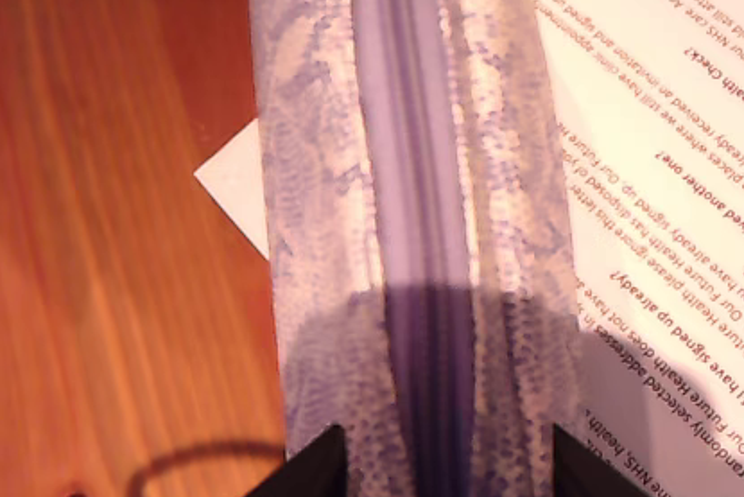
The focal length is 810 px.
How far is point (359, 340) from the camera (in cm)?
10.7
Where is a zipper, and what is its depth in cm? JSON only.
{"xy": [402, 61], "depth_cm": 11.8}
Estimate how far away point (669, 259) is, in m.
0.193
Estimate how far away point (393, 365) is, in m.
0.105
